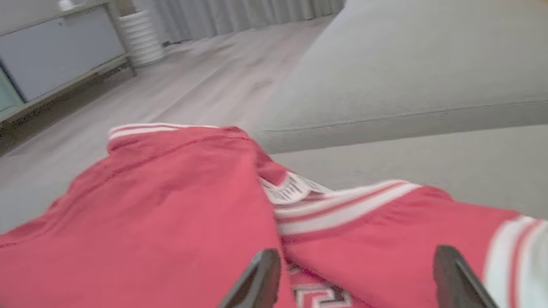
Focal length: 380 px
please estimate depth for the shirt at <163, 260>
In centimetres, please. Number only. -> 21.9
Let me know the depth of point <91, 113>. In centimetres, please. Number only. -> 249.2
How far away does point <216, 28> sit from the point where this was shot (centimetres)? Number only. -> 399.3
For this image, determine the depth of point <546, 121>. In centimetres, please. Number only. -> 43.3
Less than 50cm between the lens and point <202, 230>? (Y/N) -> Y
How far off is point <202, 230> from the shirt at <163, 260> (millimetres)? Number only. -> 26
